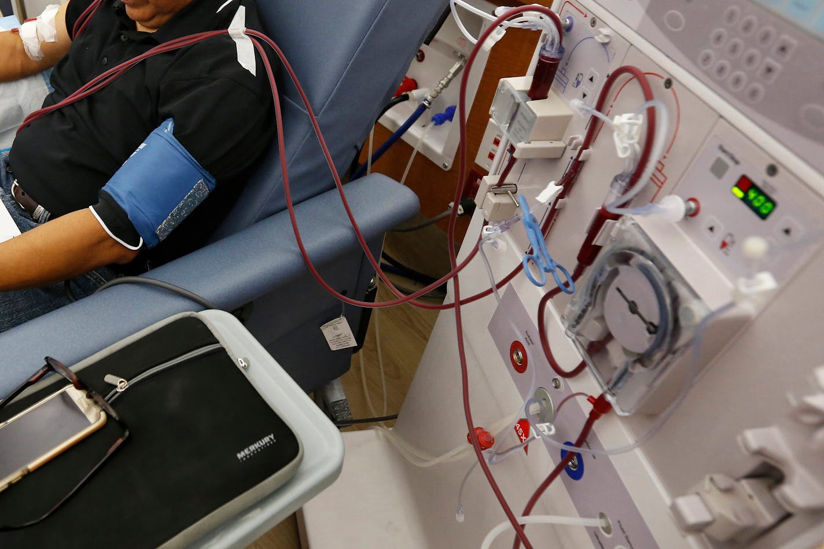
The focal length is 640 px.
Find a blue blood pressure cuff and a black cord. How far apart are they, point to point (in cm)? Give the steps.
Blue blood pressure cuff: pixel (153, 191), depth ≈ 85.5 cm
Black cord: pixel (162, 286), depth ≈ 77.1 cm
Offset across the image ≈ 13.3 cm
Depth offset = 85.5 - 77.1 = 8.4 cm
Total distance = sqrt(offset across the image^2 + depth offset^2) = sqrt(13.3^2 + 8.4^2) = 15.7 cm
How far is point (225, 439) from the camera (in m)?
0.62
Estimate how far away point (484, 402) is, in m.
0.90
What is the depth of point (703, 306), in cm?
51.4
